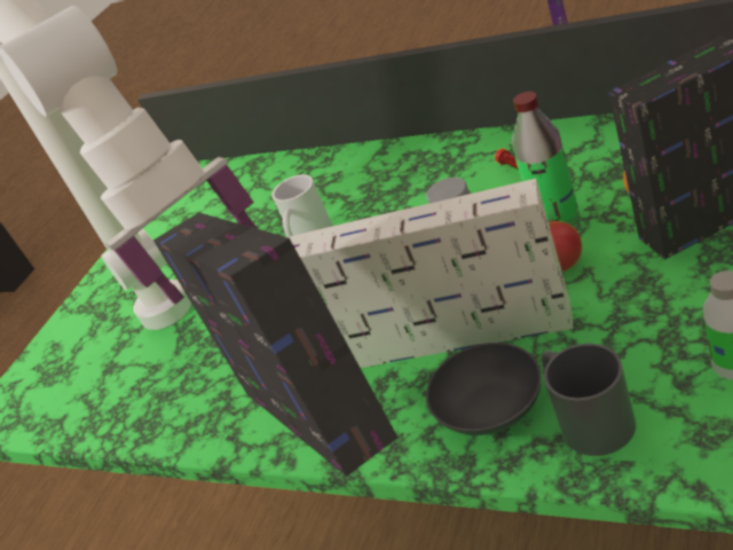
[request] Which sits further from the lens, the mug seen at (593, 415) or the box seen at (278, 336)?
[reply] The mug.
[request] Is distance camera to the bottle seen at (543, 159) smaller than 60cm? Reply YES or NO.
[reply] NO.
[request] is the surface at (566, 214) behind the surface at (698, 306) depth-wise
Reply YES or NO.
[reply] YES.
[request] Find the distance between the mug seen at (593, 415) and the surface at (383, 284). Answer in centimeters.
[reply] Approximately 30.3cm.
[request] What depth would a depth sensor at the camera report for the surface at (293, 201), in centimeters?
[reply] Approximately 135.9cm.
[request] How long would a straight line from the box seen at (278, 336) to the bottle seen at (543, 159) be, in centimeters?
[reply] Approximately 56.8cm.
